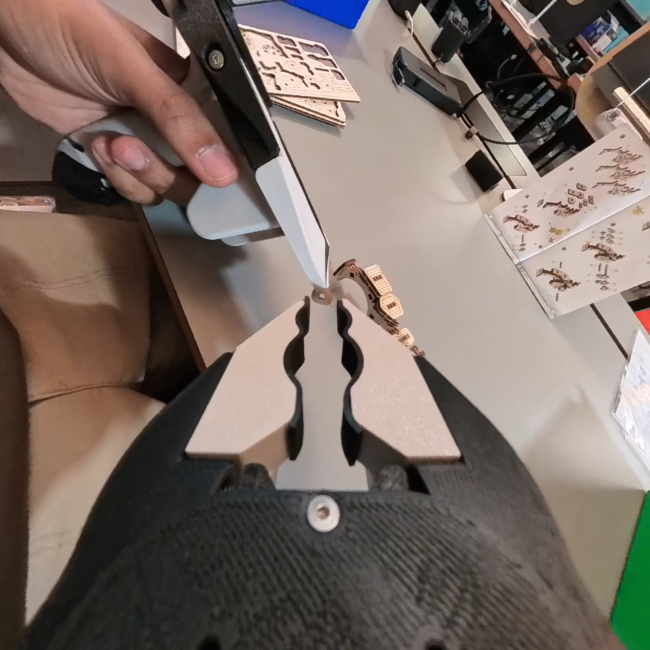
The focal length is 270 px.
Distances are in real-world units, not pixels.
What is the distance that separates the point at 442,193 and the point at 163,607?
435mm

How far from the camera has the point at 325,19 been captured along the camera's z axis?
40.1cm

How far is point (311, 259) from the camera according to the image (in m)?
0.137

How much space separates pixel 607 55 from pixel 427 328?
42.3cm

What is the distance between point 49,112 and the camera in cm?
13.4

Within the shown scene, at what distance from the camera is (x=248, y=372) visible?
8.6cm

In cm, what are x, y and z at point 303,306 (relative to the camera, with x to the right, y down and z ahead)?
(-1.0, -0.8, 12.2)

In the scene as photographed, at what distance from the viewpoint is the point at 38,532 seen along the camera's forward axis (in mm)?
144

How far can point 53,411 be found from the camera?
6.65 inches

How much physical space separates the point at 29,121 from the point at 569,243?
0.978 metres

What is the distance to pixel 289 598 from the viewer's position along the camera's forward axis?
0.041 metres

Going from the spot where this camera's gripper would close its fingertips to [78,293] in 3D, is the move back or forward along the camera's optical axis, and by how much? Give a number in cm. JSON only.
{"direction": "forward", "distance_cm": 6.7}

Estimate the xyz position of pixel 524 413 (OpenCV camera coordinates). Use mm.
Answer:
(203, 90, 276)

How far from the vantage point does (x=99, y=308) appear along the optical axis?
222 millimetres

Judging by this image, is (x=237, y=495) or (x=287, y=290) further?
(x=287, y=290)

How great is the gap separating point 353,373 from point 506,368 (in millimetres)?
262

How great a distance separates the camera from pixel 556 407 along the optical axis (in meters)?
0.304

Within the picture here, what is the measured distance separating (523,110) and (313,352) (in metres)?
3.897

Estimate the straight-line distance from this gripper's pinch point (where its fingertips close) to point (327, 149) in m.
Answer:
0.221

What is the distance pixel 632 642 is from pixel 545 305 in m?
0.321

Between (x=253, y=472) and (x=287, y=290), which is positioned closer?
(x=253, y=472)

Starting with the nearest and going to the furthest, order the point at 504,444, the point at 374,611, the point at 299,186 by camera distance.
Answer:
the point at 374,611
the point at 504,444
the point at 299,186

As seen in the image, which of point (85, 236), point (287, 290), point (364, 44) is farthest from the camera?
point (364, 44)

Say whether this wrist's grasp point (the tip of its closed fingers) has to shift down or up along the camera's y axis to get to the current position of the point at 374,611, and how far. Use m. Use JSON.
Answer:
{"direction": "down", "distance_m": 0.056}

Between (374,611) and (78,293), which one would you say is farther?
(78,293)

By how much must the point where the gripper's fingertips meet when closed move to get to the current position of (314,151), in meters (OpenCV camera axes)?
(-0.011, -0.164, 0.128)

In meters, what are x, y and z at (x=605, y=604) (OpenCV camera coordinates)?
(0.237, 0.236, 0.231)
